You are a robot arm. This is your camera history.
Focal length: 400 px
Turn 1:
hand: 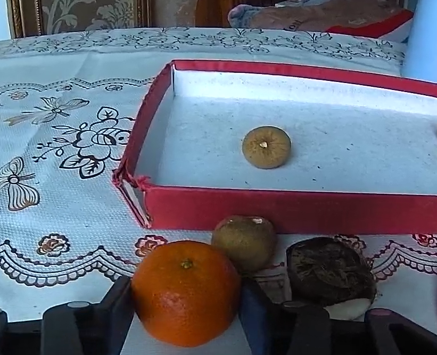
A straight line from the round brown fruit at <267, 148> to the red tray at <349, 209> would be 70 mm long.
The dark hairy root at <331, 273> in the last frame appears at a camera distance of 161 mm.
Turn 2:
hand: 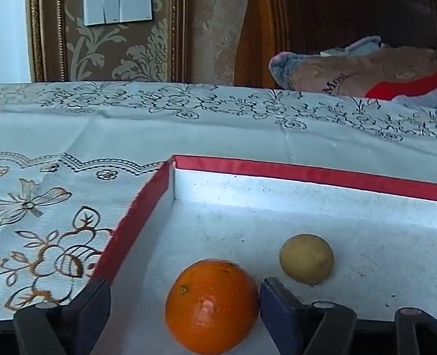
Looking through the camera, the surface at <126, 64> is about 917 mm away.
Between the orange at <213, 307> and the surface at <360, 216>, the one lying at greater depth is the surface at <360, 216>.
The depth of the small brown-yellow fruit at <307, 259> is 210 mm.
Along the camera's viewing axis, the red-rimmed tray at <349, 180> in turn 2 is 272 mm out.
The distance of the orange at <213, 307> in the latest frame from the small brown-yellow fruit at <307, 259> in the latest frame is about 89 mm.
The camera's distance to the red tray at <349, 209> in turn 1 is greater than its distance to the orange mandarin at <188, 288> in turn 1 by 72 mm.
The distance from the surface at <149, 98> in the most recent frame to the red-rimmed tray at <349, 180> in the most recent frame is 303 mm.
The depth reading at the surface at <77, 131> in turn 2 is 391 mm.
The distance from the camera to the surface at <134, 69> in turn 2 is 937 mm.
